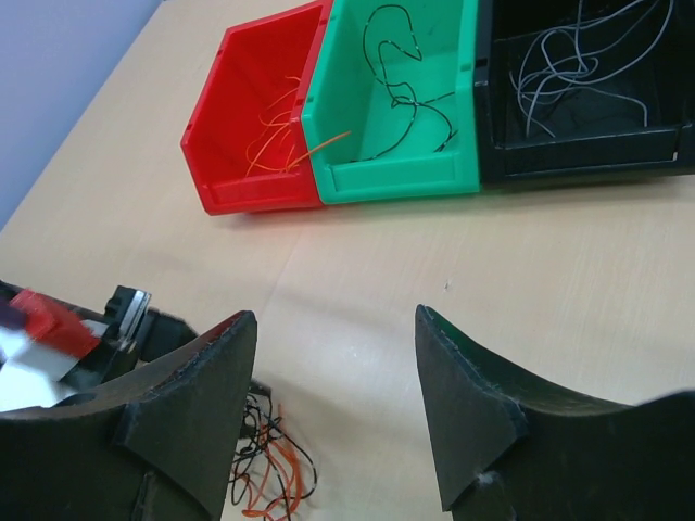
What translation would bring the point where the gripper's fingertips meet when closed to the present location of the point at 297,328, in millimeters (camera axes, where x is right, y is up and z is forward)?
(-35, -30, 180)

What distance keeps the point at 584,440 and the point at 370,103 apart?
38.2cm

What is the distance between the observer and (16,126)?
63.8 cm

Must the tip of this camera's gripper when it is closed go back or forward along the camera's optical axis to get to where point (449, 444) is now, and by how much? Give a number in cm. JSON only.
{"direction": "back", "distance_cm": 4.9}

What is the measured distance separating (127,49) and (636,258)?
0.828 meters

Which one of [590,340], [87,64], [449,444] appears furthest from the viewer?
[87,64]

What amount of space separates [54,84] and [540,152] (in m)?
0.738

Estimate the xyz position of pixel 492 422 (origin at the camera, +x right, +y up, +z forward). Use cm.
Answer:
(2.3, -2.6, 7.0)

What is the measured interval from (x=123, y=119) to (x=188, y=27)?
17.6 cm

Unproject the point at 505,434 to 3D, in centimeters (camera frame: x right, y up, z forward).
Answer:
(2.3, -2.6, 6.4)

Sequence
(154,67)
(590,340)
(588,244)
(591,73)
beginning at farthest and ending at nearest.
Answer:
1. (154,67)
2. (591,73)
3. (588,244)
4. (590,340)

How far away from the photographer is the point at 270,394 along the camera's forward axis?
0.314 metres

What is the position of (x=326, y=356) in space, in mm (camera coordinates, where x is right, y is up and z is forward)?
(-17, -67, 309)

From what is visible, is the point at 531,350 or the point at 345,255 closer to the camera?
the point at 531,350

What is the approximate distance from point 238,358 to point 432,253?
211 mm

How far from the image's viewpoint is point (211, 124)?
379 millimetres

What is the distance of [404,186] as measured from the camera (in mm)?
304

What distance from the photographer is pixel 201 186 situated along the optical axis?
14.64 inches

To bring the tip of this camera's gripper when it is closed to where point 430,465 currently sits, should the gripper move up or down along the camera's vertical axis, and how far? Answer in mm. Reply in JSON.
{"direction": "down", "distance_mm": 99}

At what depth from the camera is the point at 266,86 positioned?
444mm

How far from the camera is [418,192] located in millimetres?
303

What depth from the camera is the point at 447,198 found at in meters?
0.324

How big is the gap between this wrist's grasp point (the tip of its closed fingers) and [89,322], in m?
0.127

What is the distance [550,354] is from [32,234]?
2.072 feet

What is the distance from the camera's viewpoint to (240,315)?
13.6cm

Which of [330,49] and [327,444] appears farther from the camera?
[330,49]

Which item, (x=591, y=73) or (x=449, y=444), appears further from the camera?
(x=591, y=73)
